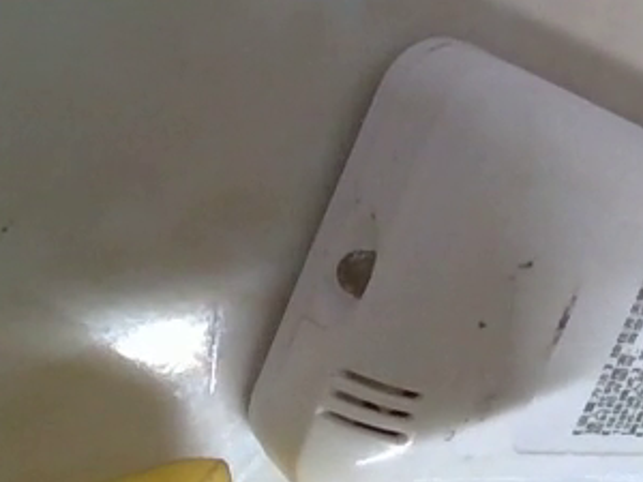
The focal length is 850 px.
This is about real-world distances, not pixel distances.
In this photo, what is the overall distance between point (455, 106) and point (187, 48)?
0.028 m

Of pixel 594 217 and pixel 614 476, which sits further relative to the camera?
pixel 614 476

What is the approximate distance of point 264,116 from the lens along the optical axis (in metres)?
0.089

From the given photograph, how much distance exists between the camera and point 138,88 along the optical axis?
8.2 centimetres

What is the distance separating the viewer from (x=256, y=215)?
9.4 cm

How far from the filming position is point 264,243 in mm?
95

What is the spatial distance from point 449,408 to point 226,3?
49mm

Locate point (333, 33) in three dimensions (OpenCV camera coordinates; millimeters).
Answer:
(1, -22, 89)

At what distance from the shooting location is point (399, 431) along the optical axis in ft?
0.304

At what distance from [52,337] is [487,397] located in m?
0.047

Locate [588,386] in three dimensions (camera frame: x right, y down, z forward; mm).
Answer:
(34, 19, 104)

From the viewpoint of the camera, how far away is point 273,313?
0.099 metres

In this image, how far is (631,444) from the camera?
4.52 inches

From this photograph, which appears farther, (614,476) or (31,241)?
(614,476)

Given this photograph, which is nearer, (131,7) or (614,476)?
(131,7)

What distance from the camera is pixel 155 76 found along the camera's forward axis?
8.3cm
